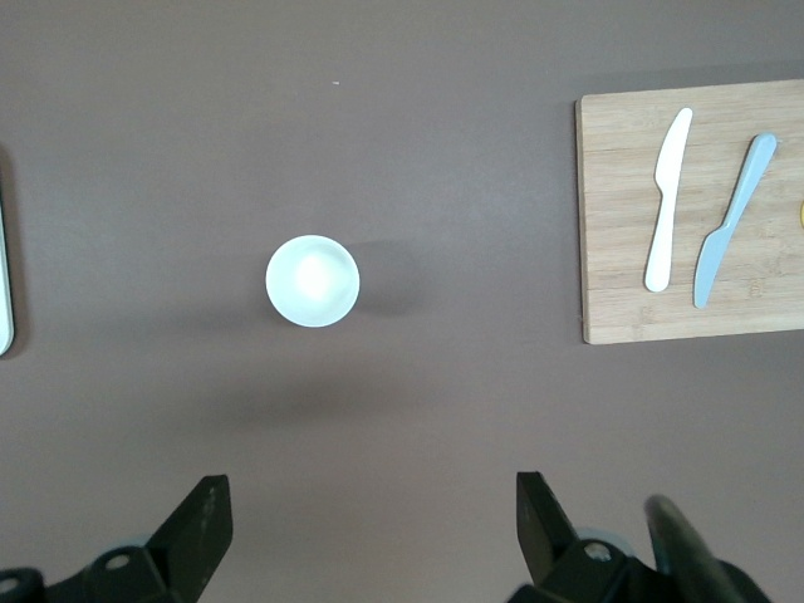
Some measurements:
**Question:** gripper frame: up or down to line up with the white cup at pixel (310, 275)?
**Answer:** up

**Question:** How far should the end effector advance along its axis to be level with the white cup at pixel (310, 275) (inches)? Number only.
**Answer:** 11.2

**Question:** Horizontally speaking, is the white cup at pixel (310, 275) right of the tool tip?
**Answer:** no

